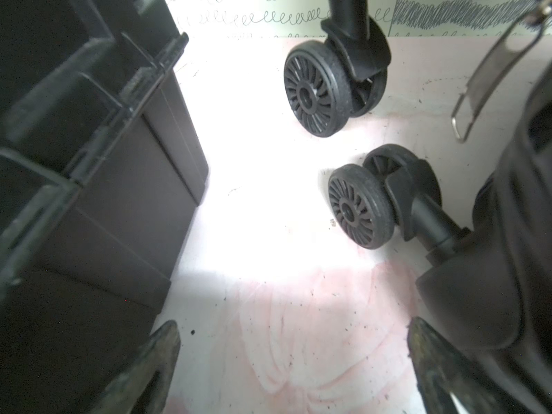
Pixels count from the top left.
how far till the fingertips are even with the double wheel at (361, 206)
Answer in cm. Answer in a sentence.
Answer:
Along the tool axis, the double wheel at (361, 206) sits beyond the tool tip by 5.2 centimeters.
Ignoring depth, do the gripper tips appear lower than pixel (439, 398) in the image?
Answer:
No.
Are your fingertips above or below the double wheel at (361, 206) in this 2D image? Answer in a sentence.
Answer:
In the 2D image, the fingertips are below the double wheel at (361, 206).
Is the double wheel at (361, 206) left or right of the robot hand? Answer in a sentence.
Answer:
Compared with the jaws, the double wheel at (361, 206) is off to the right.
